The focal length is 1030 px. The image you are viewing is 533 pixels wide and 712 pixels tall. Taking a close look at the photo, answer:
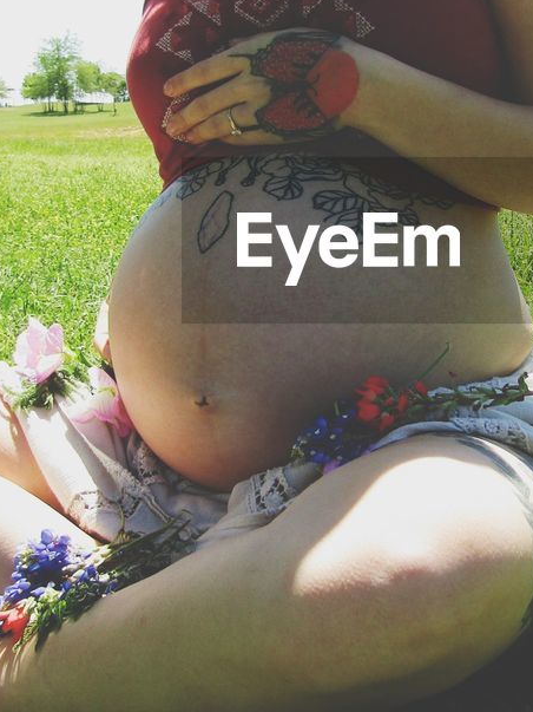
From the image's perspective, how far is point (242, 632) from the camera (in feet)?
4.27

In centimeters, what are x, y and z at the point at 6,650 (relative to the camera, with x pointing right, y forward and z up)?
(-38, 160, -43)

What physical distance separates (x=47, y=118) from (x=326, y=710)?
58659mm

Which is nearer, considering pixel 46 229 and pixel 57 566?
pixel 57 566

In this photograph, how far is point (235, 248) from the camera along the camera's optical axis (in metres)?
1.68

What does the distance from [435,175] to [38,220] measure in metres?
6.42

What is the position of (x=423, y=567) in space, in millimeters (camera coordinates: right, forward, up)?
(189, 1247, -249)

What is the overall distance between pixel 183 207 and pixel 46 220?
621 centimetres

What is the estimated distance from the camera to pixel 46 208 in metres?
8.52

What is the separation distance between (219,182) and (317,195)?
182 mm

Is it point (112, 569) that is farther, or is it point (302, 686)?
point (112, 569)

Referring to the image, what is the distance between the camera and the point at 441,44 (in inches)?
67.2

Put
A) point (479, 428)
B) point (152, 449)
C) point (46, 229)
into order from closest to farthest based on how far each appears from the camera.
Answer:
point (479, 428)
point (152, 449)
point (46, 229)

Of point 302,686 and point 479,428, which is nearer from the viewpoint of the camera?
point 302,686

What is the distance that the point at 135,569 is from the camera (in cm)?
164

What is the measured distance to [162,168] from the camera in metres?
2.04

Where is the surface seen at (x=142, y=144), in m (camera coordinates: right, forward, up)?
(-2.71, 22.28, 4.61)

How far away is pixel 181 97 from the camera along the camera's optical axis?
1.82 m

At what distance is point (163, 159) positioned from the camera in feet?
6.41

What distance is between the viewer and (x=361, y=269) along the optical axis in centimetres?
165

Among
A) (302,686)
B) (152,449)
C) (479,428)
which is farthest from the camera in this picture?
(152,449)

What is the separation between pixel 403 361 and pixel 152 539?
1.60 ft

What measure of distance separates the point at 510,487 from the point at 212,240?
2.06 ft
